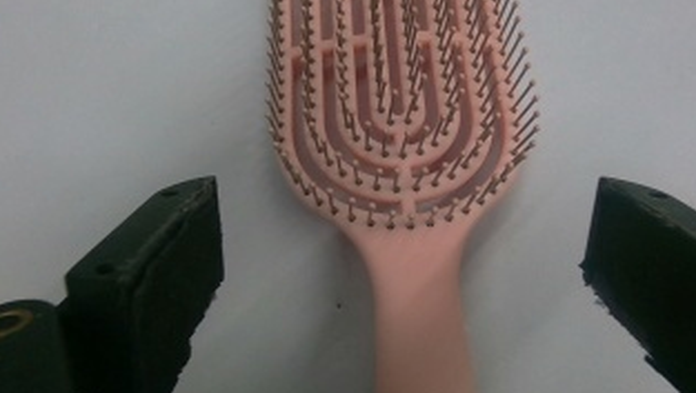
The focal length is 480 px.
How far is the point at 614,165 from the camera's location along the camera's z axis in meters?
0.141

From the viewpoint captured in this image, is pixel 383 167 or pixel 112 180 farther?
pixel 112 180

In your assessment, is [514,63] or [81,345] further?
[514,63]

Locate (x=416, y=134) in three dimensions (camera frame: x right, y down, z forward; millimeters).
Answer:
(19, -17, 131)

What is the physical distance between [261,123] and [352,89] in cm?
3.2

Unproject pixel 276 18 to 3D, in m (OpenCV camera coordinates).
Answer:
(-0.022, -0.056, 0.151)

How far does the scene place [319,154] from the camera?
0.134 m

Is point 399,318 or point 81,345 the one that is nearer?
point 81,345

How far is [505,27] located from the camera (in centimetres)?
15.2

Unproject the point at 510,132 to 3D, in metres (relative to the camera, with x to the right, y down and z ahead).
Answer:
(0.045, -0.018, 0.132)

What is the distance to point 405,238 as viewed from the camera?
118 mm

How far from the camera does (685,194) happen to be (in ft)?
0.451

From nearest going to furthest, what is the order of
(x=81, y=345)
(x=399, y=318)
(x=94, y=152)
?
(x=81, y=345) < (x=399, y=318) < (x=94, y=152)

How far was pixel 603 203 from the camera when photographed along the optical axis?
0.296ft

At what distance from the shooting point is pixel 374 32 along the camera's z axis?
0.139m

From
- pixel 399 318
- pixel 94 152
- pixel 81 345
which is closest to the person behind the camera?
pixel 81 345

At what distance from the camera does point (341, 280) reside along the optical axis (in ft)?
0.455

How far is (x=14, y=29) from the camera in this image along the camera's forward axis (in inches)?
6.51

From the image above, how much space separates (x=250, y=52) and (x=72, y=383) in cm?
12.3

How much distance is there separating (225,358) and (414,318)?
57 mm

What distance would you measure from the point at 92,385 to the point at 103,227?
89mm

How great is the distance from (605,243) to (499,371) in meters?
0.056
